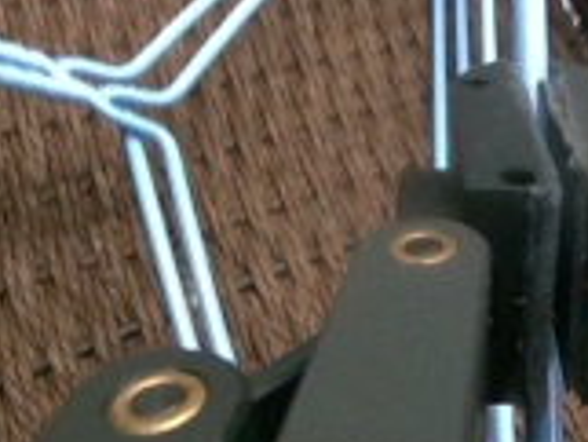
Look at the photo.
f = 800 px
How far into the scene is the spot at column 111, row 396, counting from the camera? The estimated depth of the spot at column 111, row 396 from the camera is 6.8 cm.
what's the gap in depth from the spot at column 469, row 319 to the spot at column 173, row 312 Taking the spot at column 469, row 319 as the reference, the spot at column 173, row 312 is farther away by 16.7 cm.
Compared with the spot at column 527, row 155, is the spot at column 34, row 100 farther from the camera? (yes/no) yes
How far away does the spot at column 144, row 261 sit from the point where this was shot? The picture puts the spot at column 144, row 261 at a depth of 24.5 cm.
Is the spot at column 571, row 173 more than 5 cm from where the picture was taken? (yes/no) yes
distance from the spot at column 527, row 155 to the spot at column 571, row 173? The Euclidean distance from the spot at column 527, row 155 to the spot at column 571, row 173 measures 0.6 cm.
I need the actual distance from the spot at column 144, row 261 to the spot at column 173, row 312, not the on-screen one. The estimated distance from the spot at column 173, row 312 to the spot at column 144, row 261 is 1.9 cm.
